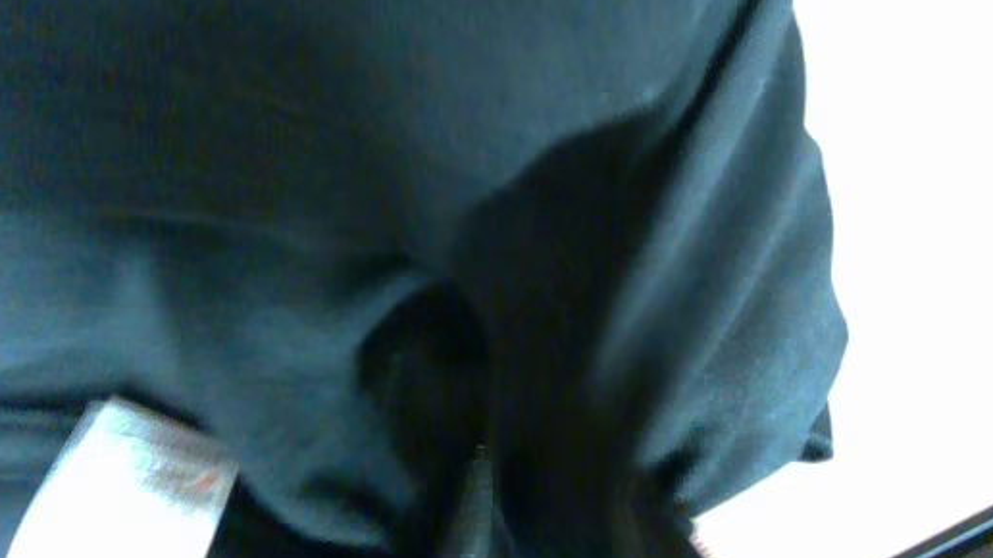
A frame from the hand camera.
in the frame, does the white tag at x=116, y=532 sit left or right of the black garment at x=381, y=197?
Left.

Looking at the frame, which way is the white tag from the black garment at x=381, y=197, up or down?
Down.

